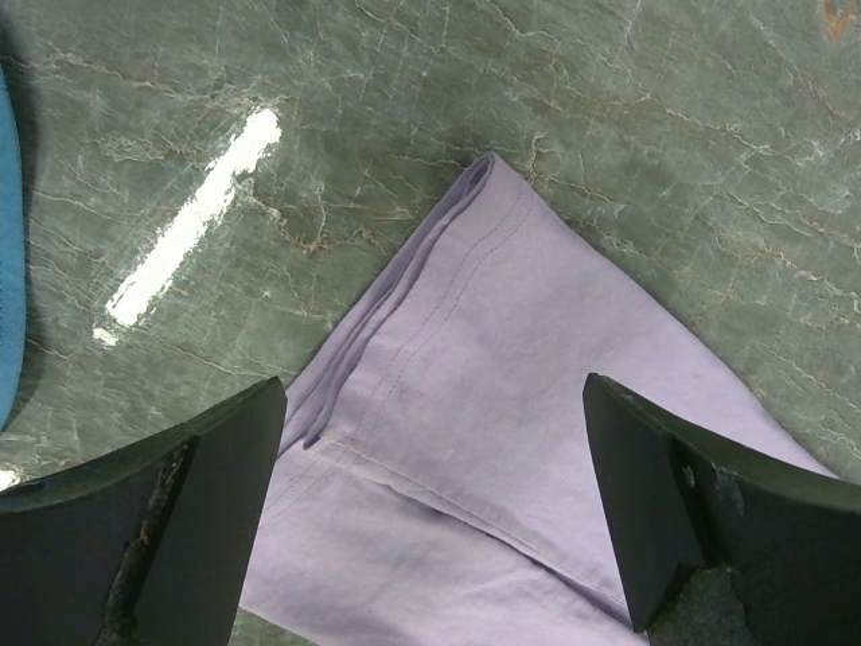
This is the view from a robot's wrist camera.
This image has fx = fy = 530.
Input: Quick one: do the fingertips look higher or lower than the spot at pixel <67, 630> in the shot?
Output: higher
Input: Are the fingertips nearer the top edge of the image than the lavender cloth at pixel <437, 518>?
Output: yes
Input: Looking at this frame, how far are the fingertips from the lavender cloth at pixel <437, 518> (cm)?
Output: 12
